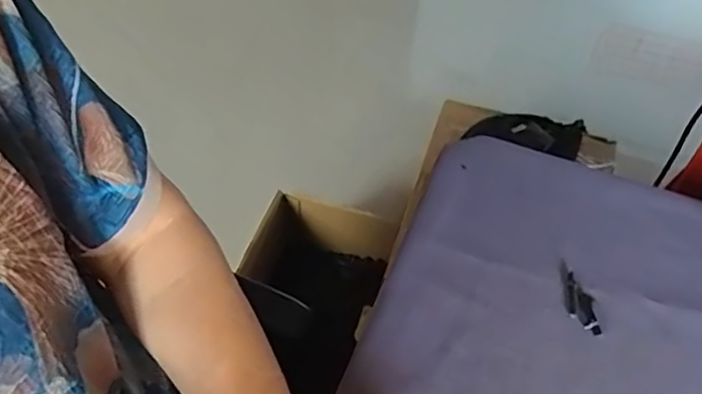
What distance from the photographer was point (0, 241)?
217mm

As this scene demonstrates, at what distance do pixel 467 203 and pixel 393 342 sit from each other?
0.483 ft

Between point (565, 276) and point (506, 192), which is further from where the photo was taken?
point (506, 192)

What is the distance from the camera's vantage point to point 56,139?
0.28 metres

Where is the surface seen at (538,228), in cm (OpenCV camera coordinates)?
(15.0, 2.5, 49.0)

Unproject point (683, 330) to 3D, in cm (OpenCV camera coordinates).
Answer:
(23.8, 9.6, 44.1)

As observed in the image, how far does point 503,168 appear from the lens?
1.733 feet

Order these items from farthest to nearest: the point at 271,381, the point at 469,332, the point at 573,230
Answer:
1. the point at 573,230
2. the point at 469,332
3. the point at 271,381

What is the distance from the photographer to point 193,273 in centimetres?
36.3

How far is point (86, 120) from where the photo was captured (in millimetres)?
301

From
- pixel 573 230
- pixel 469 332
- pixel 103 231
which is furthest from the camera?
pixel 573 230

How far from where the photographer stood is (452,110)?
105.7 centimetres

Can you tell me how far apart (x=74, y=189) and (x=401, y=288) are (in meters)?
0.24

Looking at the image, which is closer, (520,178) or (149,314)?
(149,314)

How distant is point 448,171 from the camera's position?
0.52 meters

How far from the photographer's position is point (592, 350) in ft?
1.39

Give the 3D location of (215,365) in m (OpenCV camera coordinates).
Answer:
(-0.076, 0.094, 0.343)

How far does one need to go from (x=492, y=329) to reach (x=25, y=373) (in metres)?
0.30

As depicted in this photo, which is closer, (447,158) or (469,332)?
(469,332)

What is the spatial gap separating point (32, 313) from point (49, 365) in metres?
0.02

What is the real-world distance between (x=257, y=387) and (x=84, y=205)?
0.444 ft

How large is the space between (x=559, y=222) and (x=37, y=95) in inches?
15.08

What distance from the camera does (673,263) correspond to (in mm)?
470
